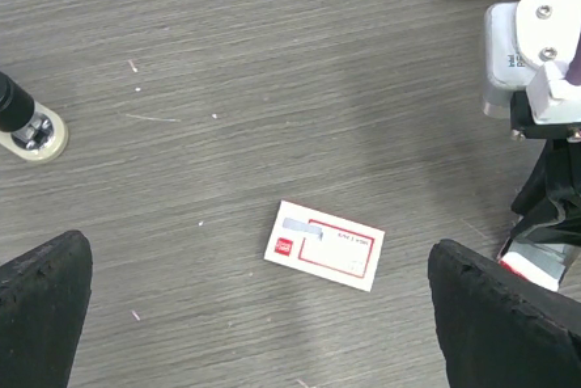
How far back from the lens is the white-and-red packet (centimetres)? roughly 34.9 cm
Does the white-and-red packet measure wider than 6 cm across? nope
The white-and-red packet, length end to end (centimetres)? roughly 6.8 cm
